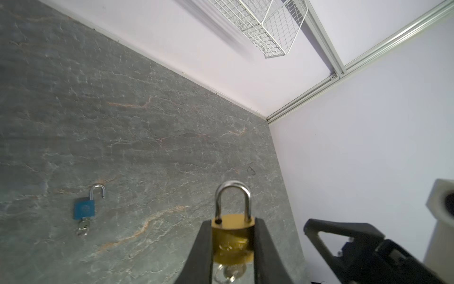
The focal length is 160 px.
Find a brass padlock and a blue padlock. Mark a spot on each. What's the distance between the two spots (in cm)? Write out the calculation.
Brass padlock: pixel (232, 227), depth ≈ 8.3 cm
Blue padlock: pixel (84, 207), depth ≈ 25.8 cm
Difference across the image ≈ 24.5 cm
Depth difference = 25.8 − 8.3 = 17.5 cm
Total distance = √(difference across the image² + depth difference²) = √(24.5² + 17.5²) = 30.1 cm
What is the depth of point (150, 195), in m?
0.339
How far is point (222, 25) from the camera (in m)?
0.487
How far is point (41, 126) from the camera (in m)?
0.268
